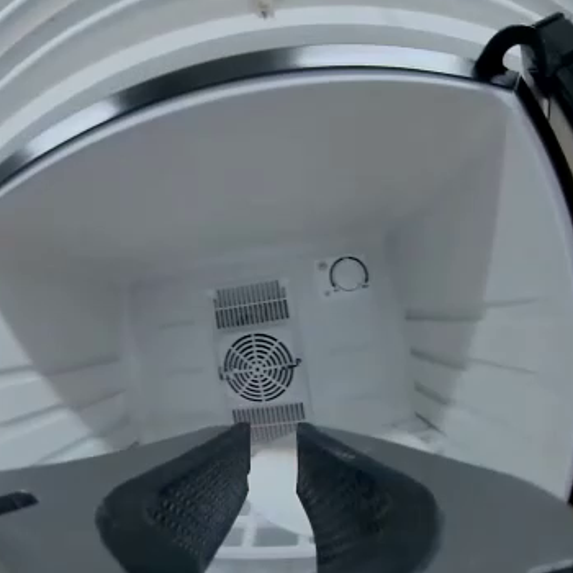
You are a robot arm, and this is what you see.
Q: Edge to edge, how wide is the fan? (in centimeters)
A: 8.1
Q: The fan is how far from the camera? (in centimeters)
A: 28.1
